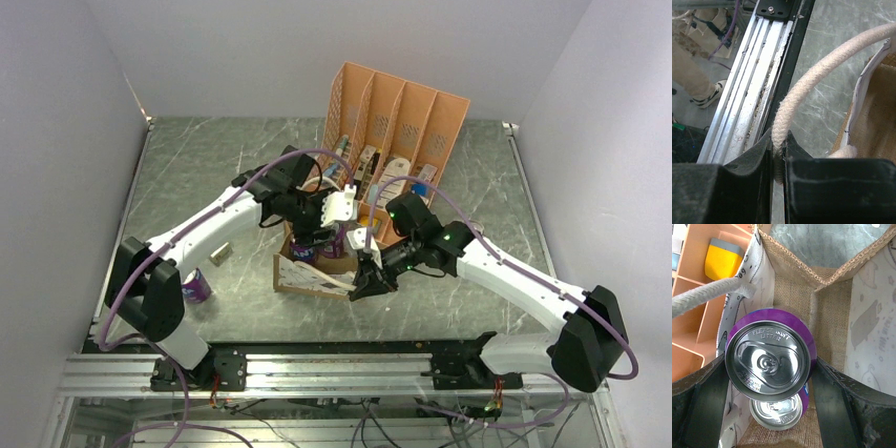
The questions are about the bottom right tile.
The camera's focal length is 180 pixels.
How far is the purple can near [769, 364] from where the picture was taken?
11.6 centimetres.
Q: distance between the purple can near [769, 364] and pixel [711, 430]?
5.0 centimetres.
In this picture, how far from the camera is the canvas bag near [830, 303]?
27.1 centimetres.
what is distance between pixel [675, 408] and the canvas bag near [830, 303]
24.4 centimetres.
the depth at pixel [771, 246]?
13.6 centimetres.
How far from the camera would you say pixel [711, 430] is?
9.8 centimetres.
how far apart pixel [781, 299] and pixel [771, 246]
14.5 centimetres.
